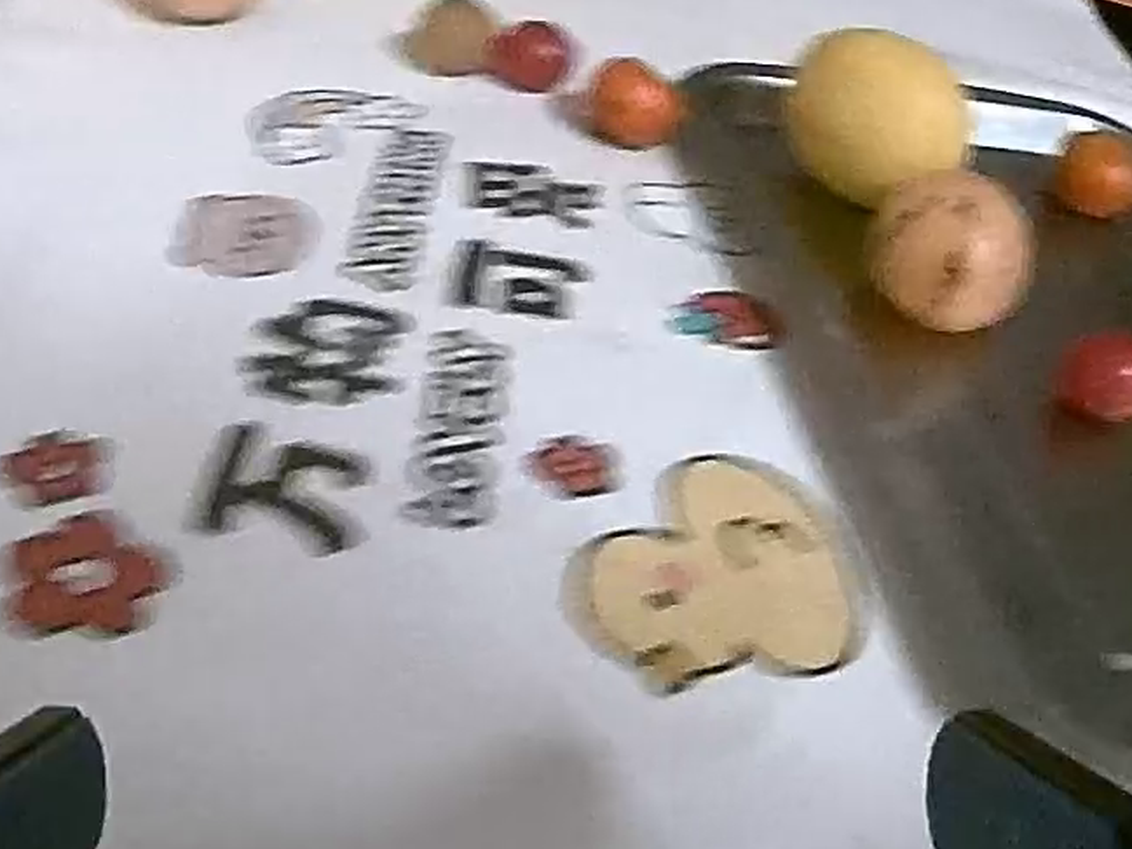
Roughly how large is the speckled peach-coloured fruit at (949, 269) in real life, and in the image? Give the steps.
True size ≈ 4.5 cm
Edges: (949, 169), (949, 335)
Apparent size = 335 − 169 = 166 px
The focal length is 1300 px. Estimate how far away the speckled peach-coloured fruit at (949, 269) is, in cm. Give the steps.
Depth = focal length × true size ÷ apparent size = 1300 × 4.5 ÷ 166 = 35.2 cm
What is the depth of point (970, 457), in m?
0.304
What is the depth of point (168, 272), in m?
0.307
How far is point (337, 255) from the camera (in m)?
0.326
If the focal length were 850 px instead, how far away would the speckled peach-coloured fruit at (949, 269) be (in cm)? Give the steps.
Depth = focal length × true size ÷ apparent size = 850 × 4.5 ÷ 166 = 23.0 cm
